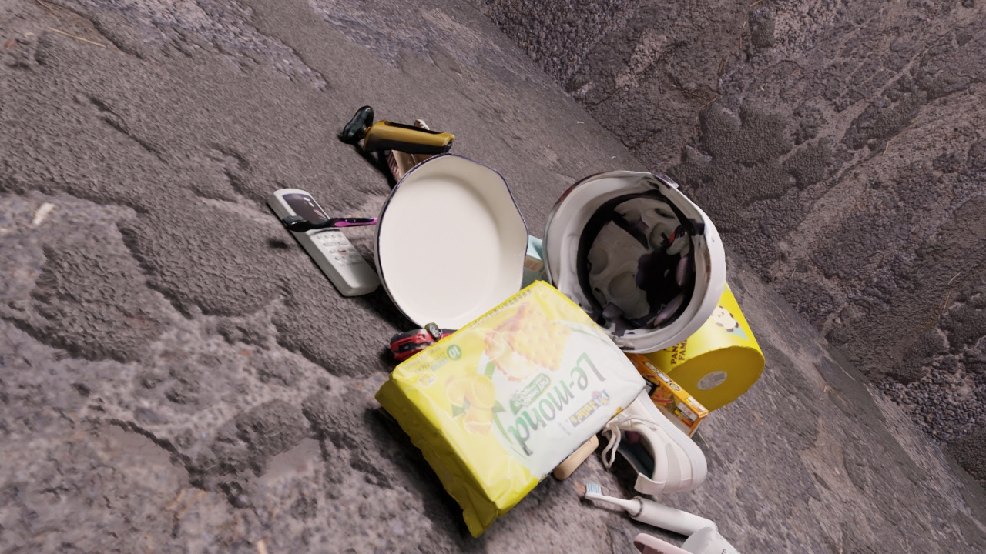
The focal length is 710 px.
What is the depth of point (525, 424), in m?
0.640
